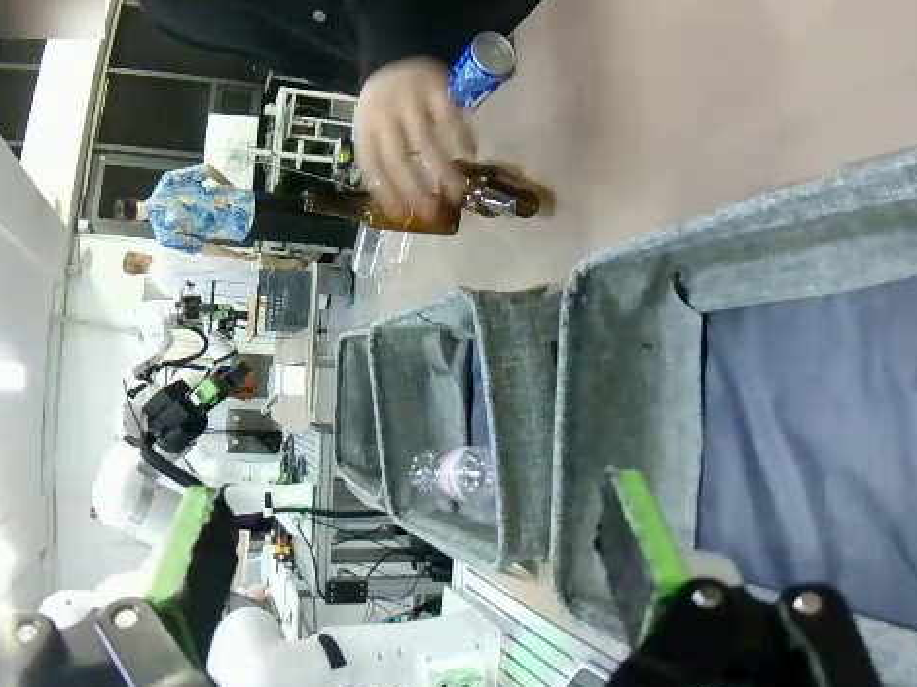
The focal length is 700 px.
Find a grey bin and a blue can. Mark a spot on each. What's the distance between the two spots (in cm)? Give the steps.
Grey bin: at (421, 347), depth ≈ 78.7 cm
Blue can: at (485, 63), depth ≈ 72.5 cm
Difference across the image ≈ 31.6 cm
Depth difference = 78.7 - 72.5 = 6.2 cm
Distance = √(difference across the image² + depth difference²) = √(31.6² + 6.2²) = 32.2 cm
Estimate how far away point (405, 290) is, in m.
1.070
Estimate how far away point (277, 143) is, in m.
5.276
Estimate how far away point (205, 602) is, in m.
0.119
